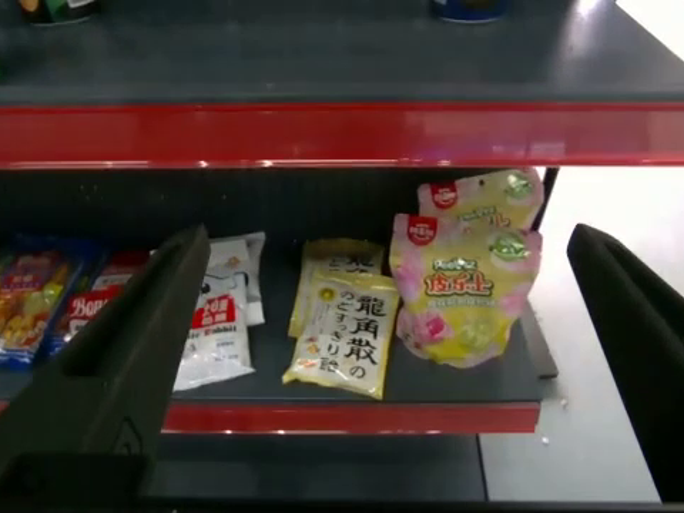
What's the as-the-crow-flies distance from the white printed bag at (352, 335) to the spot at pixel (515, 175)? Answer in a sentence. I get 30.2 cm.
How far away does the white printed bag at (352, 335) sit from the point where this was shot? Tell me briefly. 64.8 cm, roughly.
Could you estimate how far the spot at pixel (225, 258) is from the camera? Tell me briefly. Estimated at 71.5 cm.
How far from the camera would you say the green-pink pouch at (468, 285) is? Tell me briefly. Roughly 56.2 cm from the viewpoint.
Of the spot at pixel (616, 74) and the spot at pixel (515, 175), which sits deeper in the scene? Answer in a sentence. The spot at pixel (515, 175) is the farther one.
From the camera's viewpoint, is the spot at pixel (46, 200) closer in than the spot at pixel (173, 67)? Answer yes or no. No
